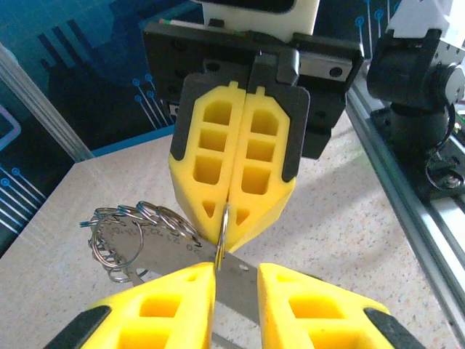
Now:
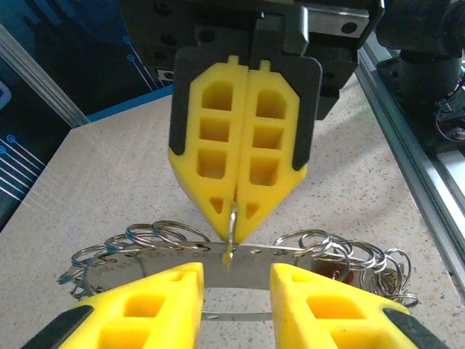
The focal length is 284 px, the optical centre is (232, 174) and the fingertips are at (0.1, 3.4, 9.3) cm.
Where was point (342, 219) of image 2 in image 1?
[340, 263]
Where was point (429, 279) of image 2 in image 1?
[428, 328]
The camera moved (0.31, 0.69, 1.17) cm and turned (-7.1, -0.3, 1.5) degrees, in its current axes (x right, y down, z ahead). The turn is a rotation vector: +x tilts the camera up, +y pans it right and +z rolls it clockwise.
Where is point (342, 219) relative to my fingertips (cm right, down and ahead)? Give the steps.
In image 1: (340, 263)
Lens distortion: small
Without the rotation = (340, 263) rotated by (7.1, 0.3, -1.5) degrees = (340, 223)
Shift in y = 223 - 219 = 4 px, too small to triangulate
Estimated depth ≈ 30.3 cm
Right of the camera = (x - centre x) · depth / focal length = (342 - 232) · 30.3 / 284 = 11.7 cm
Down from the camera = (y - centre y) · depth / focal length = (219 - 174) · 30.3 / 284 = 4.8 cm
From the fingertips = (right, down, depth) - fingertips = (11.7, 4.8, 30.3) - (0.1, 3.4, 9.3) = (11.6, 1.4, 21.0) cm
Between the fingers? no
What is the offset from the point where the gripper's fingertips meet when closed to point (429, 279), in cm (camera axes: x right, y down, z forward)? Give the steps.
In image 1: (428, 328)
Lens distortion: small
Without the rotation = (428, 328) rotated by (7.1, 0.3, -1.5) degrees = (423, 281)
Shift in x = 423 - 429 = -6 px, too small to triangulate
Estimated depth ≈ 23.7 cm
Right of the camera ≈ 16.7 cm
Down from the camera ≈ 8.9 cm
From the fingertips = (right, down, depth) - fingertips = (16.7, 8.9, 23.7) - (0.1, 3.4, 9.3) = (16.6, 5.5, 14.4) cm
Between the fingers? no
